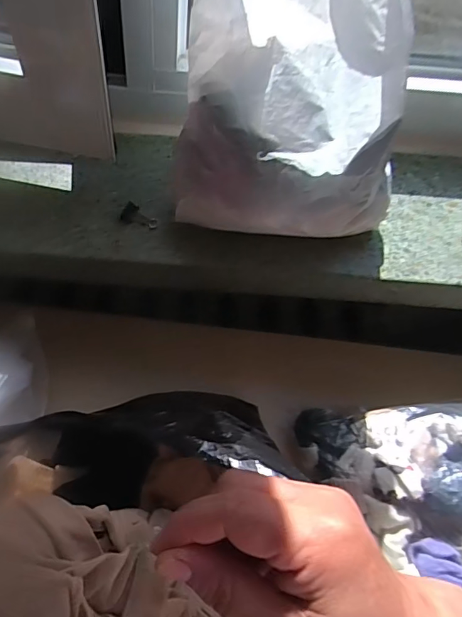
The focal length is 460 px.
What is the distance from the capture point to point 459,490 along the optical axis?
429 millimetres

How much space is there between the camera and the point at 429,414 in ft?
1.614

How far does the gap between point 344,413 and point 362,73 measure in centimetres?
32.2

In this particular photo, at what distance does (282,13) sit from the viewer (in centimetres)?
35.4

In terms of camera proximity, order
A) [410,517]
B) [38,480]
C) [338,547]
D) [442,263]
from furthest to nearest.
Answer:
[442,263], [410,517], [38,480], [338,547]

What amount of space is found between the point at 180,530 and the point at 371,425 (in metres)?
0.355

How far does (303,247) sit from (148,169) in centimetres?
18.3

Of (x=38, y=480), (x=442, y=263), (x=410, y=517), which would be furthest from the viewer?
(x=442, y=263)

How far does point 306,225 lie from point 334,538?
315 mm

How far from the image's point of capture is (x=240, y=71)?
1.262 feet

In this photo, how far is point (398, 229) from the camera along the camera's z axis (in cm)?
50.6

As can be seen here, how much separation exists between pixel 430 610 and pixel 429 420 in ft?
1.021

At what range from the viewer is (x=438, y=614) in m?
0.192

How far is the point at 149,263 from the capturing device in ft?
1.480

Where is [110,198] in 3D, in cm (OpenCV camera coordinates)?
(-12.3, -10.8, 47.9)

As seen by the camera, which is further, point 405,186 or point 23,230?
point 405,186

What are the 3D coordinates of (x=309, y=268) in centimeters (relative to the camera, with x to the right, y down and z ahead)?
(7.4, -3.5, 46.6)

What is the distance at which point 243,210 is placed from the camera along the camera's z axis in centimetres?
41.9

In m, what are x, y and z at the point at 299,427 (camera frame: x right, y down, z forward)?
(0.074, 0.134, 0.510)

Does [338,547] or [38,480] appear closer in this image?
[338,547]

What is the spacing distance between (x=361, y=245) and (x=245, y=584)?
378 millimetres

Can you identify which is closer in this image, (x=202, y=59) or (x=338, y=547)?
(x=338, y=547)

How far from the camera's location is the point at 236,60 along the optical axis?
15.19 inches
